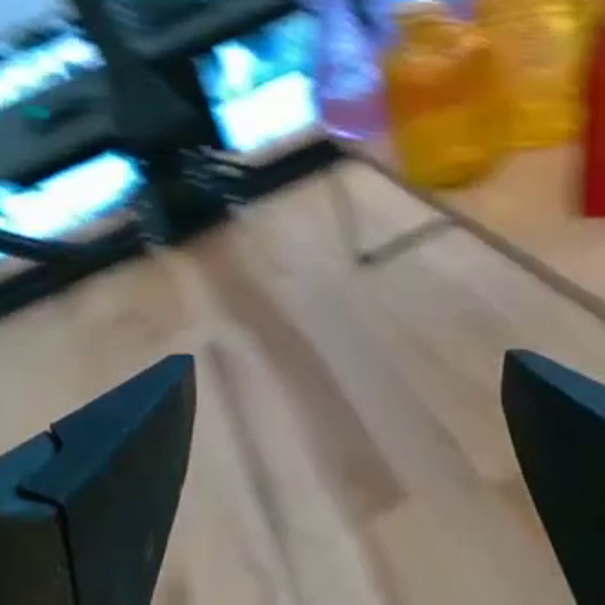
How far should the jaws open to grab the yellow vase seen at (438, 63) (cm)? ~5.8 centimetres
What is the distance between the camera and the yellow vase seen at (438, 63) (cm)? ~30.5 centimetres
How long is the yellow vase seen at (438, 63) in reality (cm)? ~9.8 centimetres
